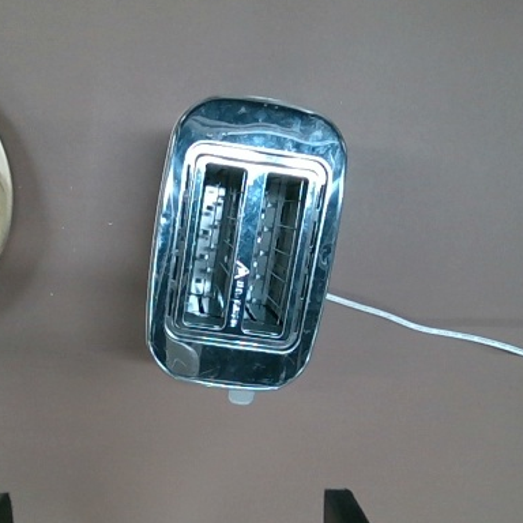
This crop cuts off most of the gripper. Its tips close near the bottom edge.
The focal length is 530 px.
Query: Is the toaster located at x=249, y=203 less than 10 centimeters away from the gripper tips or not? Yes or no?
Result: no
